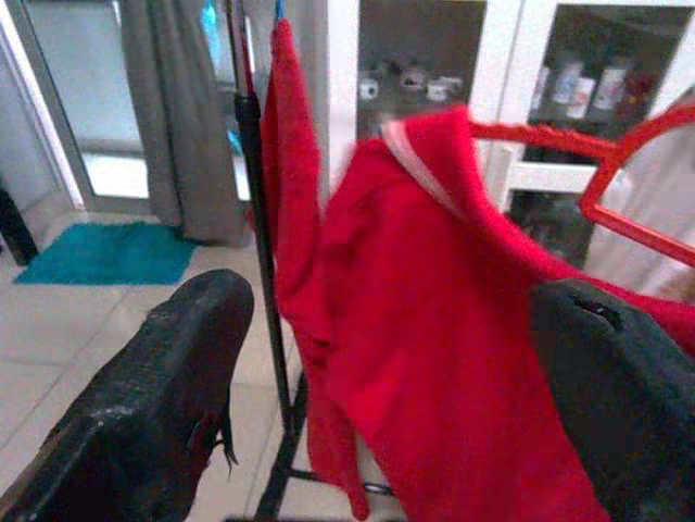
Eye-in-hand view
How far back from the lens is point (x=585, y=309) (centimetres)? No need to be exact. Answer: Approximately 8cm.
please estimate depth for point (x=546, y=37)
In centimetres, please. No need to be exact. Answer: Approximately 79cm.
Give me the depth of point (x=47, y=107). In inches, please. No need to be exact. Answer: Approximately 53in.
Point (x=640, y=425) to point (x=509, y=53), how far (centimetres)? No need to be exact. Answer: Approximately 87cm.
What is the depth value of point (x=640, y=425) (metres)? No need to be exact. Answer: Approximately 0.07m.
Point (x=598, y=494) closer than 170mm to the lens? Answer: Yes.
